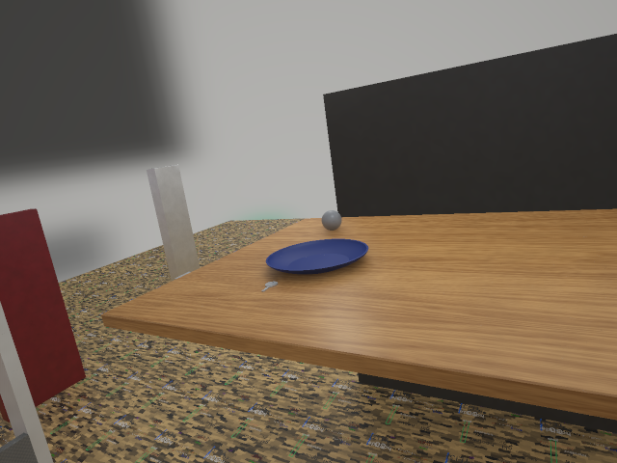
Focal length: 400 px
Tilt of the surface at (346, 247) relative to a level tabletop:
27 deg
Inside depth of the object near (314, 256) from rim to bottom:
0.026 metres
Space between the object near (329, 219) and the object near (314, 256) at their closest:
0.190 metres
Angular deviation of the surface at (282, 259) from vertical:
65 deg
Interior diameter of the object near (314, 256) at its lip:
0.243 metres
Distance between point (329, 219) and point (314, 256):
0.260 metres
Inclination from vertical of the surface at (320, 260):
90 deg
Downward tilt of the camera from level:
13 deg
